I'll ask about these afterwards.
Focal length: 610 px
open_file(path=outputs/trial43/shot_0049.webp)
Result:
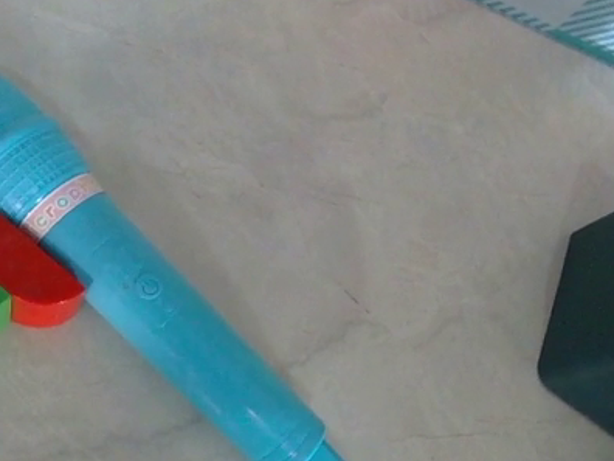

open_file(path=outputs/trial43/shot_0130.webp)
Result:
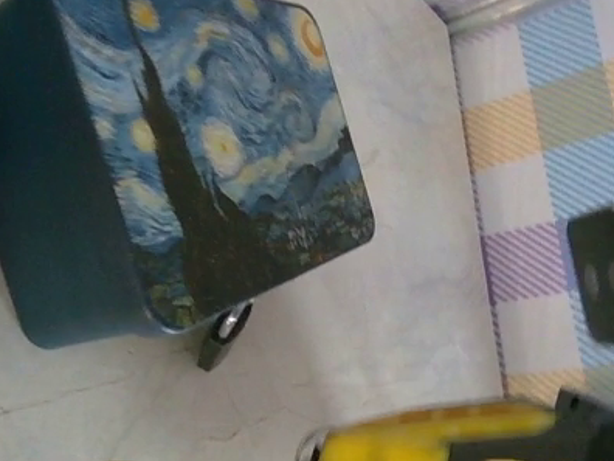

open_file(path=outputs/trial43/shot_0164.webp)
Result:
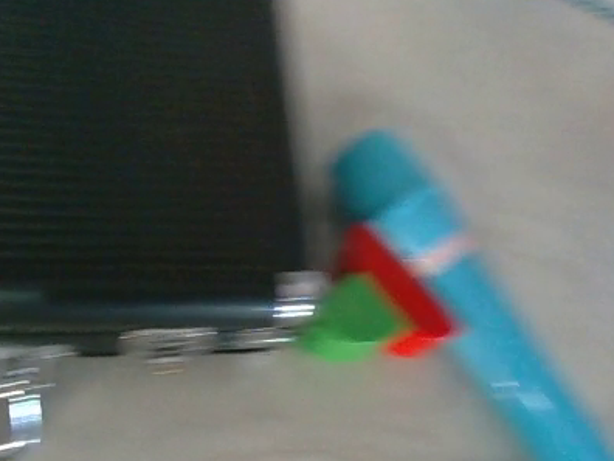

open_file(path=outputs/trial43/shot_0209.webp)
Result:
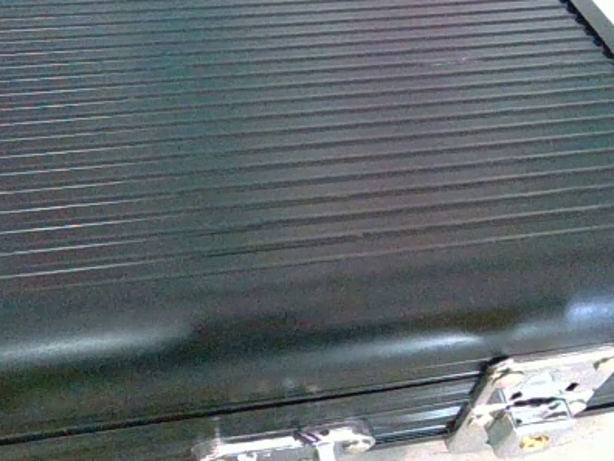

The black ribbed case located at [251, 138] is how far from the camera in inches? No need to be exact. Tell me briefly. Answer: About 5 inches.
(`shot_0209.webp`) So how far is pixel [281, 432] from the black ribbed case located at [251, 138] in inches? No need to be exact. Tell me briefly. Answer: Approximately 2 inches.
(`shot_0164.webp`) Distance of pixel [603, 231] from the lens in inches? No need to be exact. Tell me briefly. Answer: Around 14 inches.
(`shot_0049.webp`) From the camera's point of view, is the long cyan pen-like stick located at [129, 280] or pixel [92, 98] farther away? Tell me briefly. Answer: Looks like pixel [92, 98].
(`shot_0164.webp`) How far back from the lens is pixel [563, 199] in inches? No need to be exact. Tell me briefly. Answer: Depth: 14 inches.
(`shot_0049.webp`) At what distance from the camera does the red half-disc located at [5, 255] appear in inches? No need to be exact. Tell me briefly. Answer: About 8 inches from the camera.
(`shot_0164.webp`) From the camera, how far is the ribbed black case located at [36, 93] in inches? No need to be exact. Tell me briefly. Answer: 8 inches.
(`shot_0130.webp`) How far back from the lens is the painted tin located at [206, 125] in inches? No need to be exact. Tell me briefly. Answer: 9 inches, roughly.
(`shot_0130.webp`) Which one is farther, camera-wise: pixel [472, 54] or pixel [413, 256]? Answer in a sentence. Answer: I think pixel [472, 54].
